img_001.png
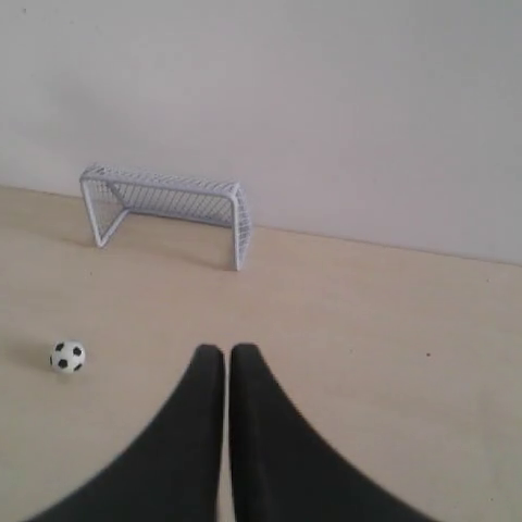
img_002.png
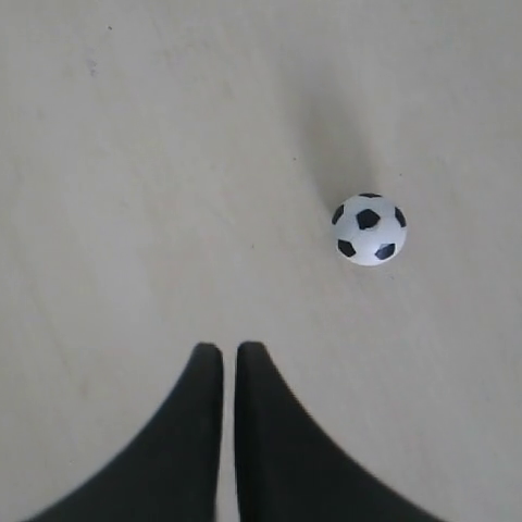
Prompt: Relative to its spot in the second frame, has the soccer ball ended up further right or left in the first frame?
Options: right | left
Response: left

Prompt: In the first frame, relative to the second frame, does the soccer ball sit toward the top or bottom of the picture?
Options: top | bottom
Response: bottom

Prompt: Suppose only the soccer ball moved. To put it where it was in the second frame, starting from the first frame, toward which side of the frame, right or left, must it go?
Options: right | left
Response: right

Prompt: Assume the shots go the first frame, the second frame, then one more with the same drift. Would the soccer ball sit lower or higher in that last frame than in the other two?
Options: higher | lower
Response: higher

